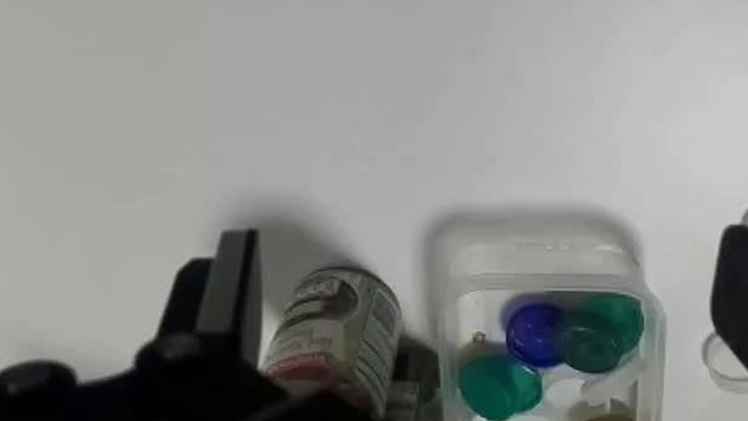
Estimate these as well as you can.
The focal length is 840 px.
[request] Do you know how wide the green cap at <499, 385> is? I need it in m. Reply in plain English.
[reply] About 0.047 meters.
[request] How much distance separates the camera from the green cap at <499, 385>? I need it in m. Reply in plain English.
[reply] 0.499 meters.
